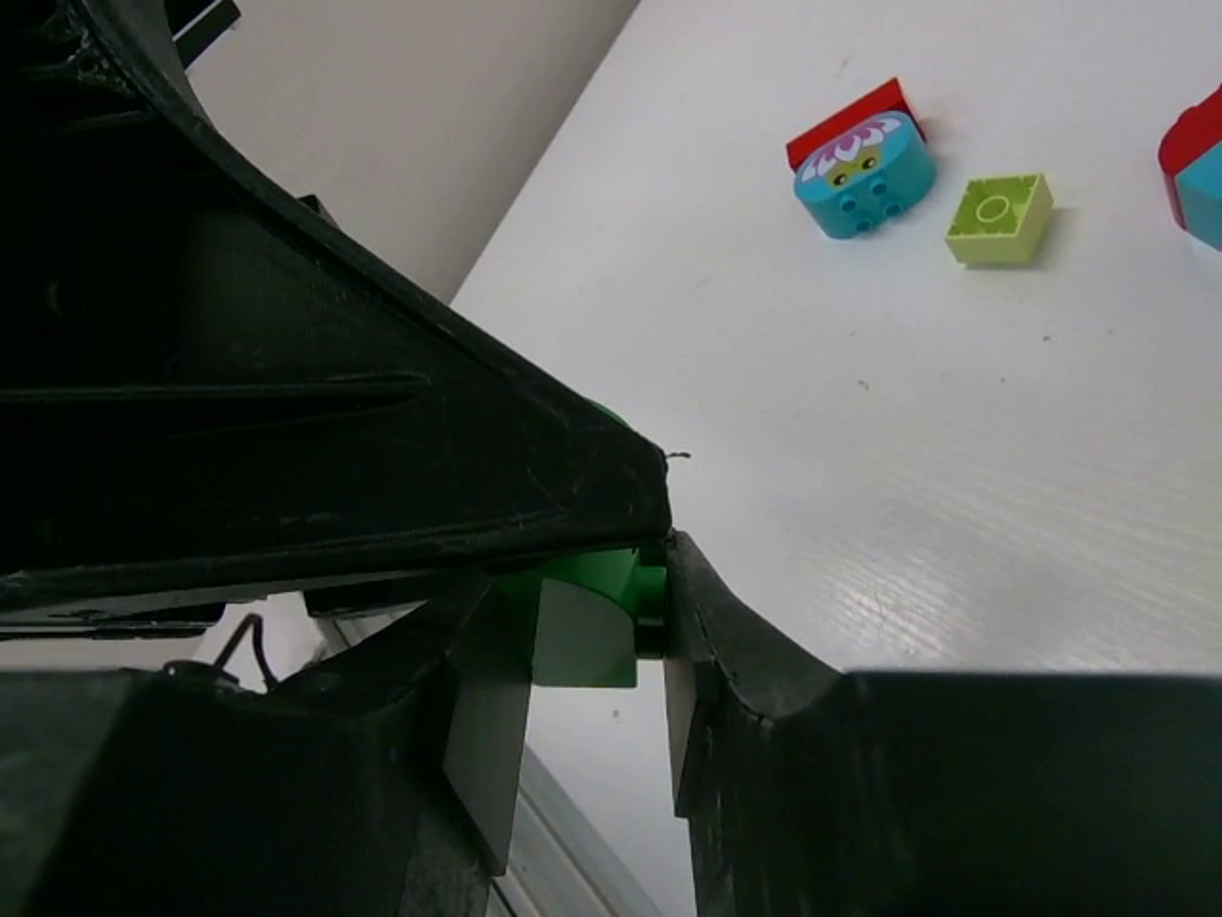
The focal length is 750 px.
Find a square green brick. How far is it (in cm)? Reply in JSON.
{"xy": [1003, 211], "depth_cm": 31.2}
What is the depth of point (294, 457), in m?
0.094
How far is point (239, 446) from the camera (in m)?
0.094
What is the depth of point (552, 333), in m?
0.544
